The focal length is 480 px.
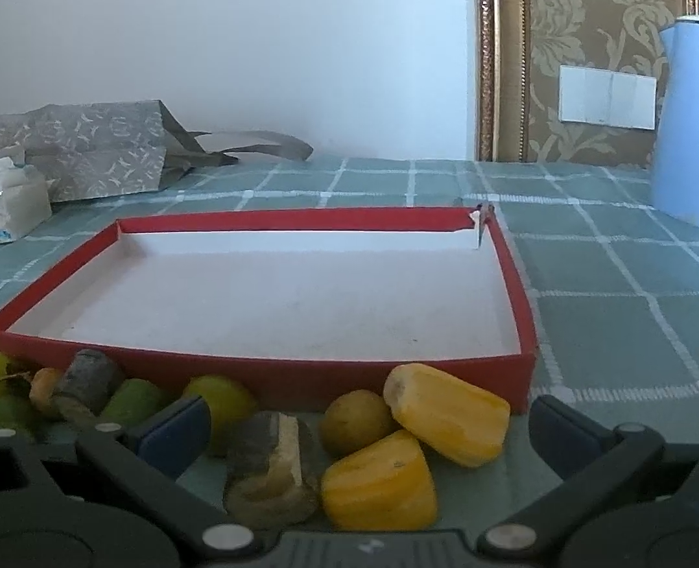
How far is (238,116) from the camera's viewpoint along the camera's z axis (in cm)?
81.9

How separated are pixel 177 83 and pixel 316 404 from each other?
0.786 m

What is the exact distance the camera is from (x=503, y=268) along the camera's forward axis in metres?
0.289

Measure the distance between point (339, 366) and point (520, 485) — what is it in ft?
0.298

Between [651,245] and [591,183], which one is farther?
[591,183]

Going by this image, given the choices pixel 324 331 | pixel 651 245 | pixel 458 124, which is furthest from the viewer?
pixel 458 124

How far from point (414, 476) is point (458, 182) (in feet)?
1.481

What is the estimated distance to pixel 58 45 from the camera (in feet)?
2.556

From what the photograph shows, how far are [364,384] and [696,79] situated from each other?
1.574ft

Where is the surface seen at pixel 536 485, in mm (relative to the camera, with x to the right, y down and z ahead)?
(76, 83, 175)

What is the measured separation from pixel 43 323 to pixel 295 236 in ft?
0.683

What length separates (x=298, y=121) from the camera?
0.814 metres

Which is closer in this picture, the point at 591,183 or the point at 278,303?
the point at 278,303

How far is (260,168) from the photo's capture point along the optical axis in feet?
2.154

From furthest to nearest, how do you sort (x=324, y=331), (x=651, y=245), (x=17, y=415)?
1. (x=651, y=245)
2. (x=324, y=331)
3. (x=17, y=415)

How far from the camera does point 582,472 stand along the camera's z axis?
0.228 ft

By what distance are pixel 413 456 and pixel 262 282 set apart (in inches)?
8.18

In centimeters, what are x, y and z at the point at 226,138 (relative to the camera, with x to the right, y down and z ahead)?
(-17.9, -21.0, 66.3)

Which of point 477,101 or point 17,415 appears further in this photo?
point 477,101

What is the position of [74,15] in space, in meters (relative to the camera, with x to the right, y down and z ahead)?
(-0.561, -0.538, 0.750)

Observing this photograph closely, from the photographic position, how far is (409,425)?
0.575 feet

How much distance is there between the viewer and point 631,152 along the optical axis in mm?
678

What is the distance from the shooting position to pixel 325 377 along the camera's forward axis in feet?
0.672
